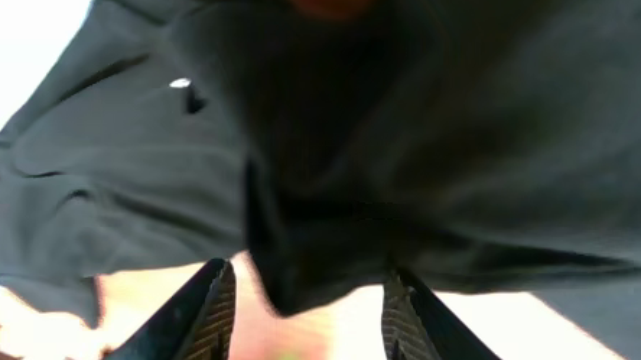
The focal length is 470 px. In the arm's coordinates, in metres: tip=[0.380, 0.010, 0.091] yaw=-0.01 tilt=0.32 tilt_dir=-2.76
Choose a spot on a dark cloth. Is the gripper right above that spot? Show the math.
Dark cloth: at (97, 191)
Spot straight below the gripper: (379, 96)
Offset right in the image ≈ -0.147 m
Offset up in the image ≈ -0.091 m
Image right, in the arm's axes = (cos(yaw), sin(yaw)) = (cos(-0.01), sin(-0.01)) = (1.000, -0.010)
Image up, in the arm's axes = (-sin(yaw), cos(yaw)) = (0.010, 1.000)
Move = offset right × image right + offset up × image up = -0.147 × (1.000, -0.010) + (-0.091) × (0.010, 1.000) = (-0.148, -0.090) m
Goal = tip + move = (0.380, 0.010) + (-0.148, -0.090) = (0.232, -0.080) m
Length of the move = √((-0.148)² + (-0.090)²) = 0.173 m
Lined up (within 0.02 m)? 0.173 ≥ 0.02, so no
